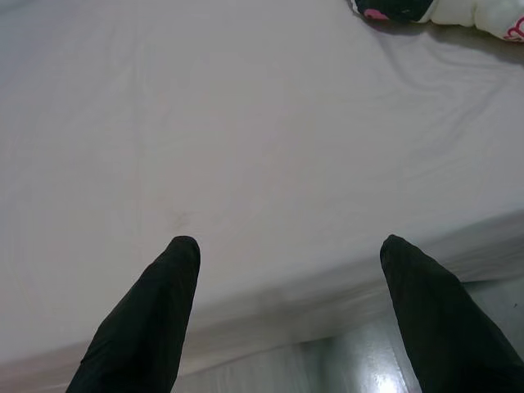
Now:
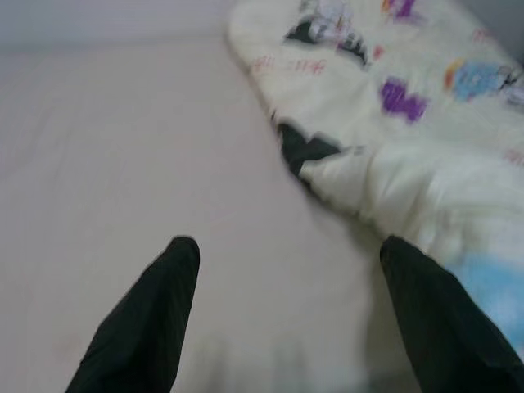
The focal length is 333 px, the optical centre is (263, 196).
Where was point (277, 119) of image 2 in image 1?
out of view
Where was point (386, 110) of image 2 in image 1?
out of view
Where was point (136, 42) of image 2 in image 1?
out of view
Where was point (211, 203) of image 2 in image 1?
[281, 83]
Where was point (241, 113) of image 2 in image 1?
out of view
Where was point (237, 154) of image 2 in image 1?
[300, 29]
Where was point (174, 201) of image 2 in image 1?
[244, 89]
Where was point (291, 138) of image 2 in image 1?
out of view
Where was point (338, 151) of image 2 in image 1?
out of view
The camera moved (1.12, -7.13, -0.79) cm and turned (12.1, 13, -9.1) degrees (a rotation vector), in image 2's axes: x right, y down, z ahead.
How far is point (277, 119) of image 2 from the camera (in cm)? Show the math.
Same point in image 1: out of view, so can't triangulate
Depth ≈ 55.8 cm
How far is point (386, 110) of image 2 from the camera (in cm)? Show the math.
Same point in image 1: out of view, so can't triangulate
Depth ≈ 56.3 cm
